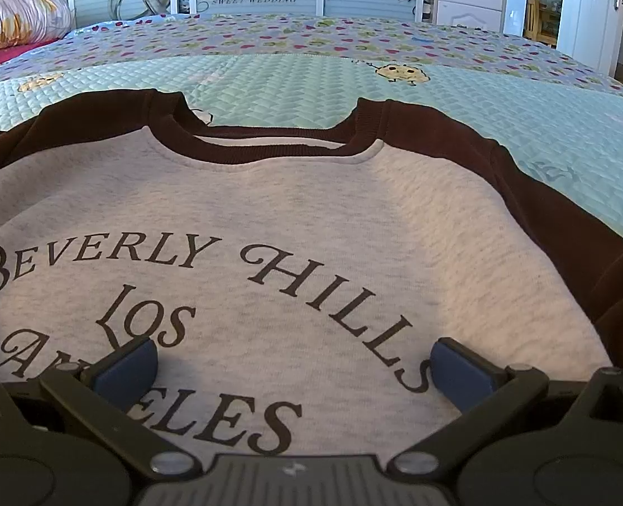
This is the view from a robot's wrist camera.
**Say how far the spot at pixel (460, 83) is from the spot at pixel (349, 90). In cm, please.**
16.8 centimetres

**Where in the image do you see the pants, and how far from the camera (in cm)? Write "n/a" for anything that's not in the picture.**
n/a

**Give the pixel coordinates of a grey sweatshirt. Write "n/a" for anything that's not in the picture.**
(273, 225)

